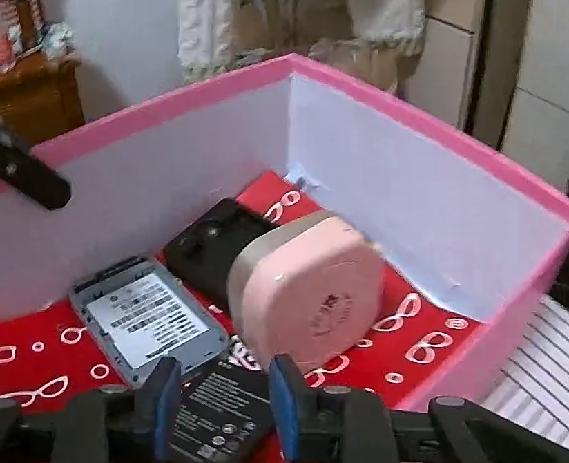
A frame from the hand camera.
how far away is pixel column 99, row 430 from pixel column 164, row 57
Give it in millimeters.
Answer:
1652
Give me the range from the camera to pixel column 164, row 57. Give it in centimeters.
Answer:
157.3
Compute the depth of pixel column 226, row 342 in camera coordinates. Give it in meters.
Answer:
0.266
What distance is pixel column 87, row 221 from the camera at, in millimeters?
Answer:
279
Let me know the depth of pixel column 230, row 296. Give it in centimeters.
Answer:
23.8
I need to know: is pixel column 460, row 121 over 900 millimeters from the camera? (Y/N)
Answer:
Y
